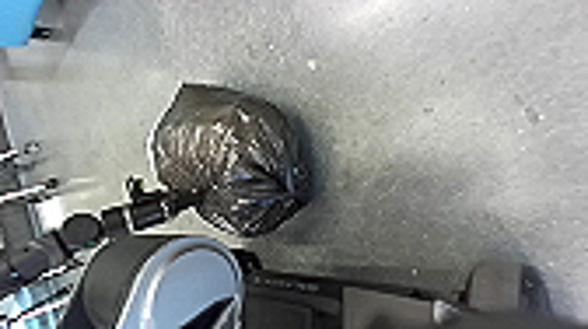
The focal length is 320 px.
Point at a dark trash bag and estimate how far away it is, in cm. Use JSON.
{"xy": [229, 155], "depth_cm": 51.7}
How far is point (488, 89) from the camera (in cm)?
43.0
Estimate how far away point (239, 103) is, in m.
0.533
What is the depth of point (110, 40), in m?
1.111
